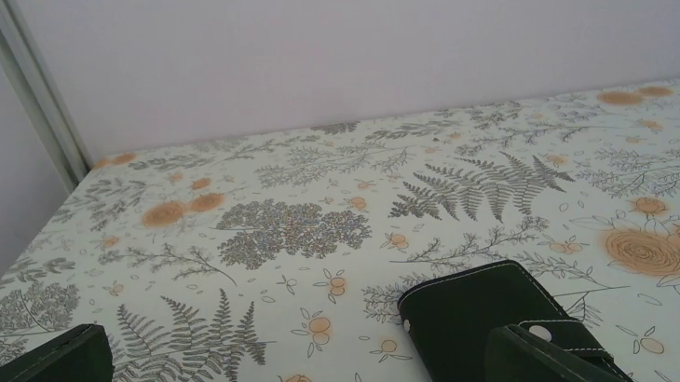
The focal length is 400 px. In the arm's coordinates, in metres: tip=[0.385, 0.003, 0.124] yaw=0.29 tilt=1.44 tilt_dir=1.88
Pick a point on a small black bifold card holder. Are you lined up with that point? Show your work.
Small black bifold card holder: at (472, 321)
Going straight down, the gripper lands: below the picture
Error right in the picture ≈ 0.079 m
Error up in the picture ≈ 0.082 m
Picture right, in the arm's axes = (cos(yaw), sin(yaw)) = (cos(0.29), sin(0.29)) = (0.958, 0.286)
Picture up, in the arm's axes = (-sin(yaw), cos(yaw)) = (-0.286, 0.958)
Move = error right * picture right + error up * picture up = 0.079 * (0.958, 0.286) + 0.082 * (-0.286, 0.958) = (0.052, 0.101) m
New position = tip + move = (0.385, 0.003) + (0.052, 0.101) = (0.437, 0.104) m
Length of the move = sqrt(0.052^2 + 0.101^2) = 0.114 m
Lined up (within 0.02 m)? 0.114 >= 0.02, so no
